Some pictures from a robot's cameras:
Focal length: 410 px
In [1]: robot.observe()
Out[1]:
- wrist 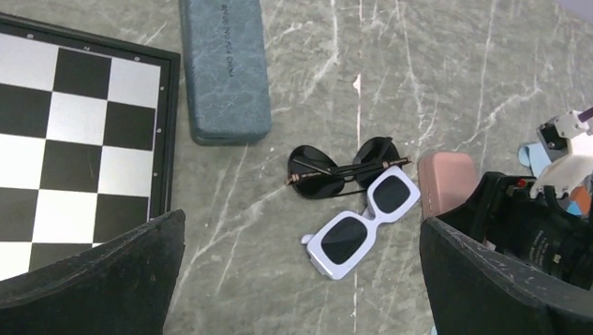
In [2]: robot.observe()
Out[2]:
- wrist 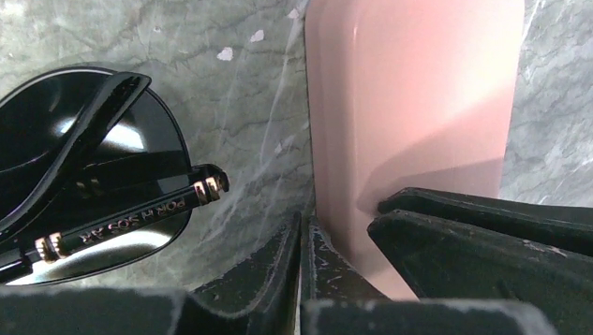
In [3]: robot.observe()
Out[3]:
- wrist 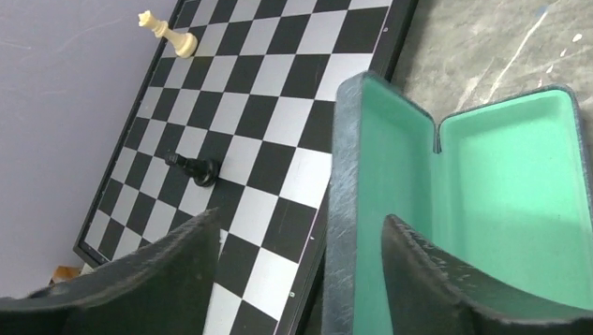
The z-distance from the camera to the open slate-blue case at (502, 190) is 191 mm.
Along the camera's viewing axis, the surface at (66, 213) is 465 mm out.
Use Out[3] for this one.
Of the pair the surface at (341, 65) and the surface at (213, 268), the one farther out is the surface at (341, 65).
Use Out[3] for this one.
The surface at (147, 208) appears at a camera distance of 374 mm.
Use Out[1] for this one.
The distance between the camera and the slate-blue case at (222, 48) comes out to 349 mm.
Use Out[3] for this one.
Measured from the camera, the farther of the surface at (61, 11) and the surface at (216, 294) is the surface at (61, 11).
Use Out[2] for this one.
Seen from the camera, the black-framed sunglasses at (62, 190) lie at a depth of 96 mm.
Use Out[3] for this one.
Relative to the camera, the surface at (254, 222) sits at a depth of 280 mm.
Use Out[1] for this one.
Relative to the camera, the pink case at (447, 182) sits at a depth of 452 mm.
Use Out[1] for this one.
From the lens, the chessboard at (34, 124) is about 287 mm away.
